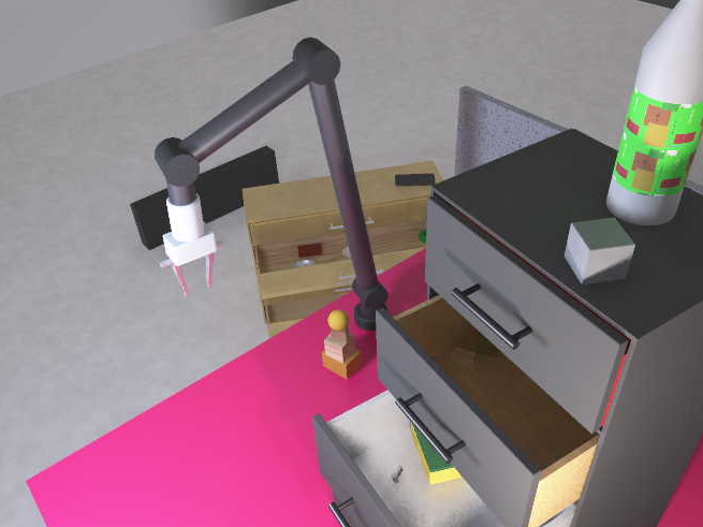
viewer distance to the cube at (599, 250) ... 0.66 meters
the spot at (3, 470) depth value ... 2.24 meters
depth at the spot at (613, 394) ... 0.70 meters
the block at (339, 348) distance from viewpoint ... 1.35 meters
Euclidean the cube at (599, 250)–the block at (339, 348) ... 0.76 meters
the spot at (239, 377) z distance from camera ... 1.41 meters
